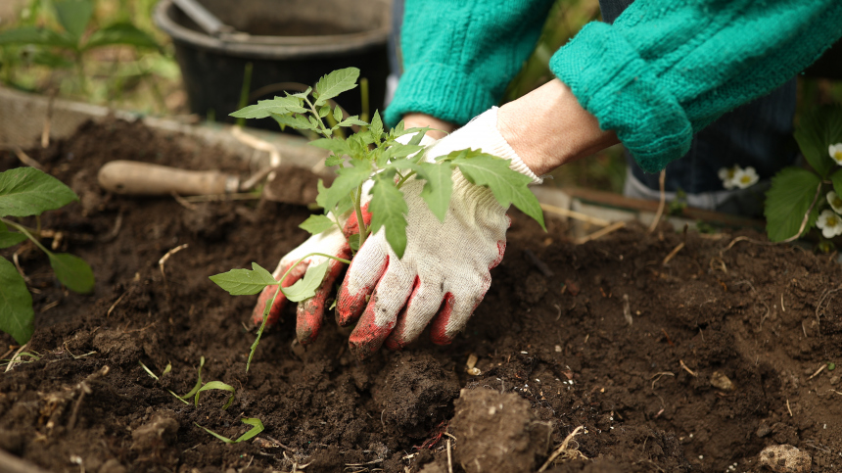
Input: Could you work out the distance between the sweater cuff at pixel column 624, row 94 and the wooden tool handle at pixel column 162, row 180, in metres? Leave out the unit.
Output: 0.475
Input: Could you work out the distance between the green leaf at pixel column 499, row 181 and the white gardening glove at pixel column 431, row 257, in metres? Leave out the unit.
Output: 0.103
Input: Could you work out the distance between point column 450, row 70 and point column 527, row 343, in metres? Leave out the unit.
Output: 0.245
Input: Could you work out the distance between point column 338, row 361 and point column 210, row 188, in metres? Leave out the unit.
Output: 0.271
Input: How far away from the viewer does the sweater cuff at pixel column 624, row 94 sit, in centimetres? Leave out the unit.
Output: 48.5
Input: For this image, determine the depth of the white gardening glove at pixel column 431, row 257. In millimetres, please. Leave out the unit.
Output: 534
